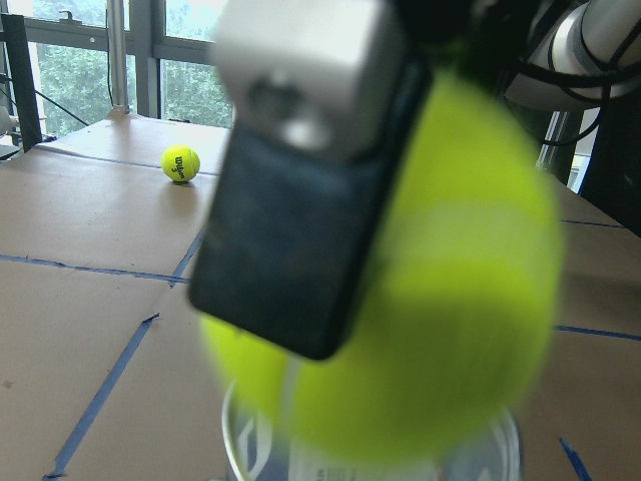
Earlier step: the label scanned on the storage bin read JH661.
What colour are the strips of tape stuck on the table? Blue
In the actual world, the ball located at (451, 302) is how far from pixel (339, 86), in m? approximately 0.065 m
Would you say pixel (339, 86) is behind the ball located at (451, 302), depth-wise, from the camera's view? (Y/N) N
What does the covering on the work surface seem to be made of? brown paper or cardboard
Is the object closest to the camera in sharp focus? No, the closest objects are blurry while the background is clearer.
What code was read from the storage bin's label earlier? JH661
